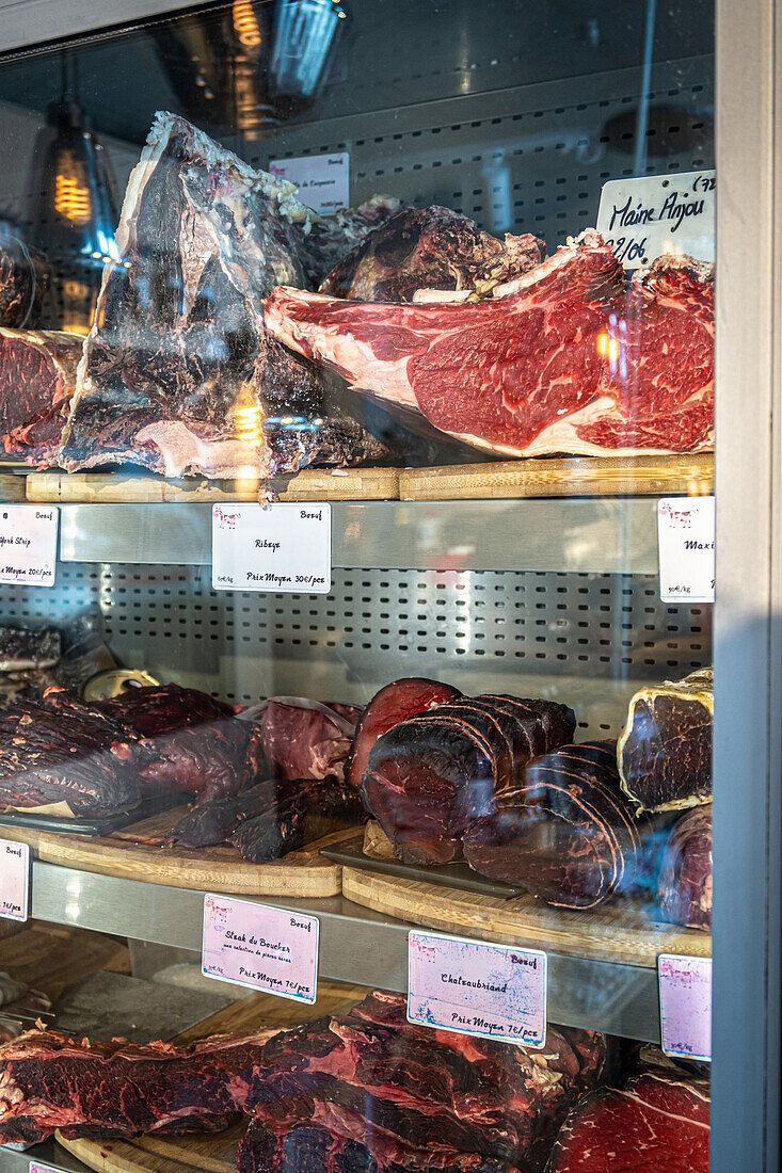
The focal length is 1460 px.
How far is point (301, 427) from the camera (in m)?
0.992
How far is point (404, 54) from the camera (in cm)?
110.8
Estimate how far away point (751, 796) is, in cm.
72.9
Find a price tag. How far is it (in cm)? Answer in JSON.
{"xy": [477, 987], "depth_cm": 88.2}
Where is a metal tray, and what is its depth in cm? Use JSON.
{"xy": [418, 872], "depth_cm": 93.4}
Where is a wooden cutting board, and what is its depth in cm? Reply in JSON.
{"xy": [219, 489], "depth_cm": 101.6}
